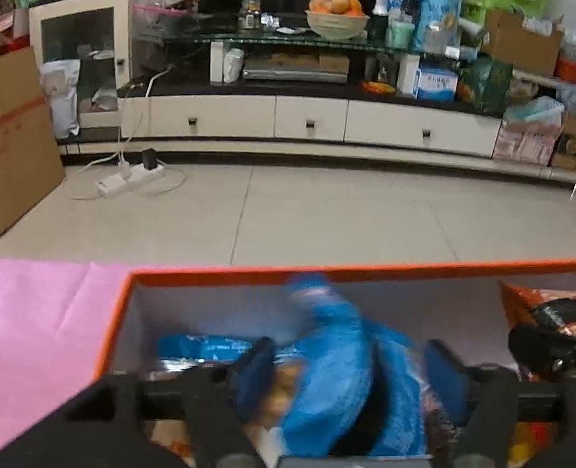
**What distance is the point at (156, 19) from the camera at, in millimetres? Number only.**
1263

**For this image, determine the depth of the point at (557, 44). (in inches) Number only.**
46.6

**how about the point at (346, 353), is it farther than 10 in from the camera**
no

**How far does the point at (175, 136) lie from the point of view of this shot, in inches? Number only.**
53.7

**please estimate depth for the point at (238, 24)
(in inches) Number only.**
50.6

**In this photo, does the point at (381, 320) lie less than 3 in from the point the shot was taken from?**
no

